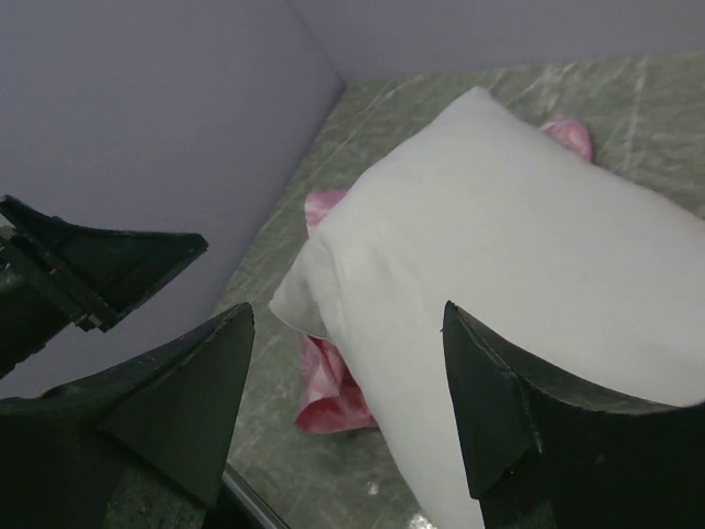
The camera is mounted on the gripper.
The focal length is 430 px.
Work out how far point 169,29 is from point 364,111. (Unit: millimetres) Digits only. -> 347
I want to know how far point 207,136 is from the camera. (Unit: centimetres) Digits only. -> 72.7
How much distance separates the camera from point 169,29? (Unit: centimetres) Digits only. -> 65.3
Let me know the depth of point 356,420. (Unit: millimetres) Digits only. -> 486
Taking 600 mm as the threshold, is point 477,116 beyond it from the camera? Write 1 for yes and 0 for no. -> 0
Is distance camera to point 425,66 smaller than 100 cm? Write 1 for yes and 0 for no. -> 1
